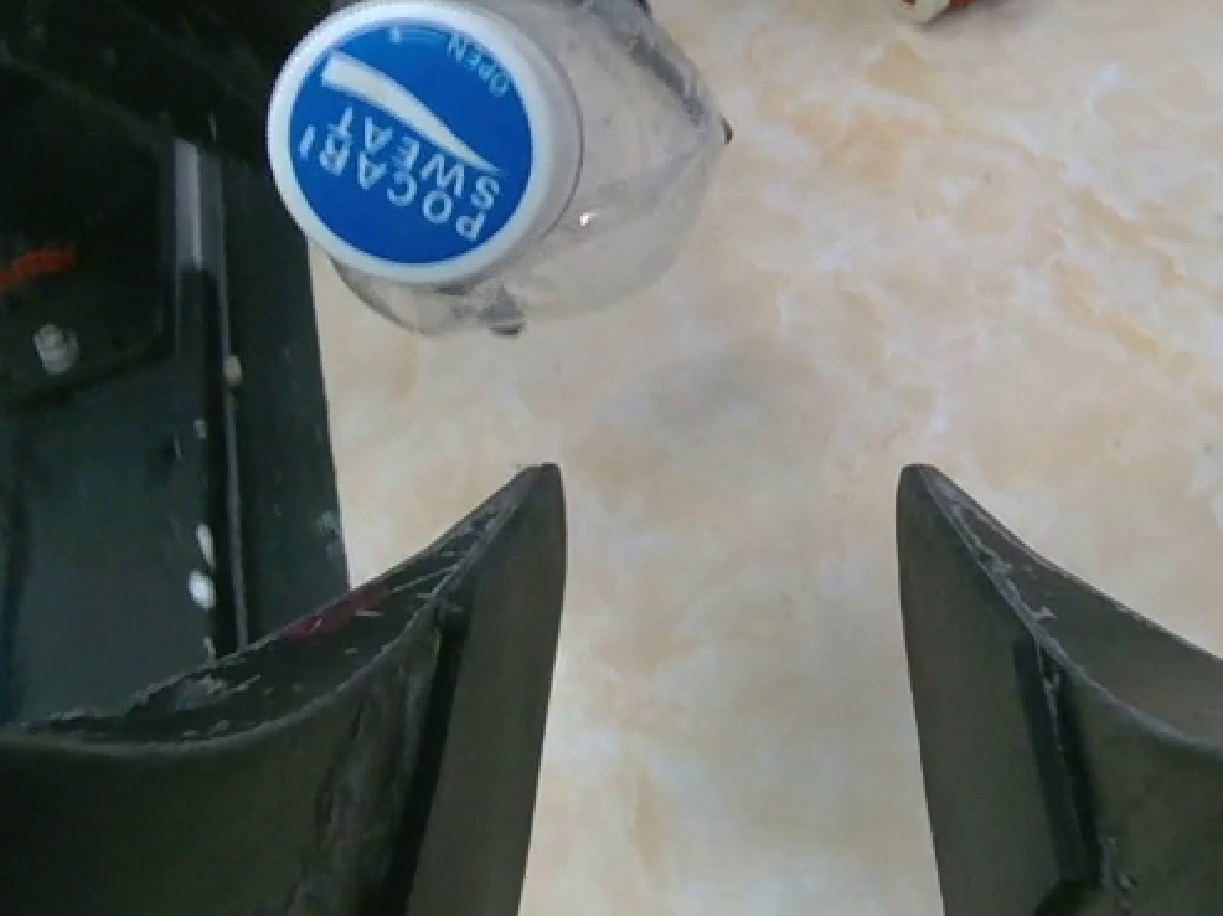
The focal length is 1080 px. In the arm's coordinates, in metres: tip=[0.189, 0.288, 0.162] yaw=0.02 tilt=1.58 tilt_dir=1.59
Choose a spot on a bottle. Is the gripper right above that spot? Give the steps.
Bottle: at (494, 125)
Where the gripper would land: (809, 823)
Gap right in the image ≈ -0.017 m
Gap up in the image ≈ 0.006 m
Image right, in the arm's axes = (cos(yaw), sin(yaw)) = (cos(0.02), sin(0.02)) = (1.000, 0.020)
Image up, in the arm's axes = (-sin(yaw), cos(yaw)) = (-0.020, 1.000)
Move = gap right × image right + gap up × image up = -0.017 × (1.000, 0.020) + 0.006 × (-0.020, 1.000) = (-0.017, 0.006) m
Goal = tip + move = (0.189, 0.288) + (-0.017, 0.006) = (0.172, 0.294) m
Distance to move = √((-0.017)² + 0.006²) = 0.018 m
Lined up (within 0.02 m)? 0.018 < 0.02, so yes
